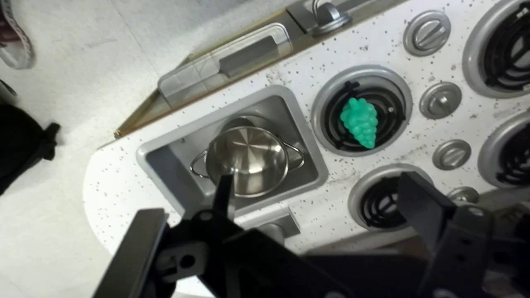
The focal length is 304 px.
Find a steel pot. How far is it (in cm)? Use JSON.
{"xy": [248, 158], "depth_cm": 50.9}
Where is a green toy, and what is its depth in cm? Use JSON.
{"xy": [361, 122], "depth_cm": 37.2}
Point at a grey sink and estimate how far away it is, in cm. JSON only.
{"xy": [320, 173], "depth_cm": 47.2}
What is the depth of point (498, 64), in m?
0.37
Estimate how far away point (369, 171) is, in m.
0.47
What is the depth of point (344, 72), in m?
0.39
